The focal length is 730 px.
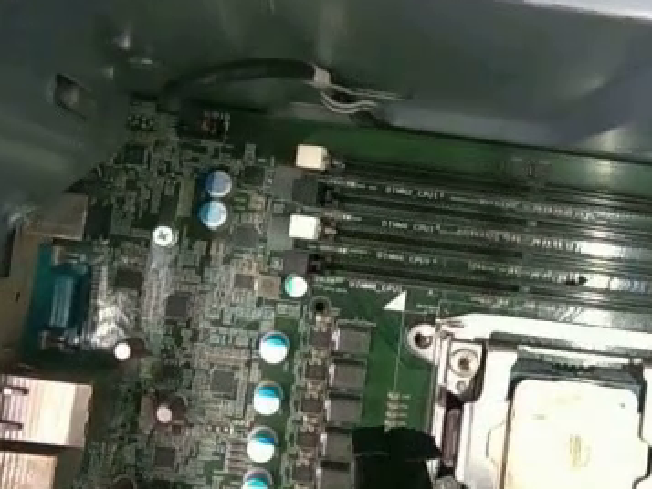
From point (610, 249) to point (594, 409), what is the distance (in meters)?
0.049

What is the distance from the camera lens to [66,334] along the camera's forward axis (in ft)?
0.718

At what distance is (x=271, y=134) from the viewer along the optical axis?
22.3cm

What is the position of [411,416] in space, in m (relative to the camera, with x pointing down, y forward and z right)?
(0.052, 0.225, 0.026)

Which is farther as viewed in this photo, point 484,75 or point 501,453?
point 501,453

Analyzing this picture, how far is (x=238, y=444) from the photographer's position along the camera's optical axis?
0.224 meters

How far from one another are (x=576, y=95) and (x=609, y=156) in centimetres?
6.7

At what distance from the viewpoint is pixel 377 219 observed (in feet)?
0.730

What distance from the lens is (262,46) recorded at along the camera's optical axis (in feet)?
0.518

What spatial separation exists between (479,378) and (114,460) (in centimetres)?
11.2

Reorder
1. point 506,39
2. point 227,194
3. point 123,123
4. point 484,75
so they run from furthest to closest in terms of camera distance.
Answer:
point 227,194 → point 123,123 → point 484,75 → point 506,39

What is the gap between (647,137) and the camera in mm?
191

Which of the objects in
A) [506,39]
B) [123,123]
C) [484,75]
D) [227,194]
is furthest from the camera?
[227,194]

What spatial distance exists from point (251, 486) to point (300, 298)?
0.184 feet

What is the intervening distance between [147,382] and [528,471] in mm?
117

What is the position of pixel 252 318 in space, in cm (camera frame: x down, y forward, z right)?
(2.2, 22.4, -2.2)

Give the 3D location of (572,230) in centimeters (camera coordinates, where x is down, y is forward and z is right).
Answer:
(-0.4, 22.4, 7.7)

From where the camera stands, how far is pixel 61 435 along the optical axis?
0.194 meters

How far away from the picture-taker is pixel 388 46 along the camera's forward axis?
0.488ft

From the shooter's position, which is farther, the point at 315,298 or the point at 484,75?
the point at 315,298

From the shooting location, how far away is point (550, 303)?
225 mm

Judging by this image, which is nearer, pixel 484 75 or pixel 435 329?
pixel 484 75

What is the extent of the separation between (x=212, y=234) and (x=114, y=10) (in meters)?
0.099
